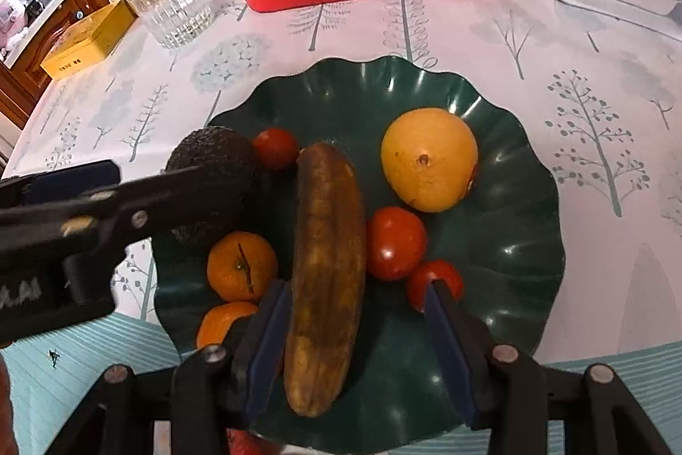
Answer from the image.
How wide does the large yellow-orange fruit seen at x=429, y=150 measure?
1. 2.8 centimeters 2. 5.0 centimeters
2. 5.0 centimeters
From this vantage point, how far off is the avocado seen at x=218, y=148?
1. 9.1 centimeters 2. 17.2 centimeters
2. 17.2 centimeters
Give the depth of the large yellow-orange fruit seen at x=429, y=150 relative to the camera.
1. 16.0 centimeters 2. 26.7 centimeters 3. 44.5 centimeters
1. 16.0 centimeters
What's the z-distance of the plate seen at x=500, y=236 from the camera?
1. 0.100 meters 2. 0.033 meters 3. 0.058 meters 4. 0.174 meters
4. 0.174 meters
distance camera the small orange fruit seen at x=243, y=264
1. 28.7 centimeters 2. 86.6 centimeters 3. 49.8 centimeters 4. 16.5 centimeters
4. 16.5 centimeters
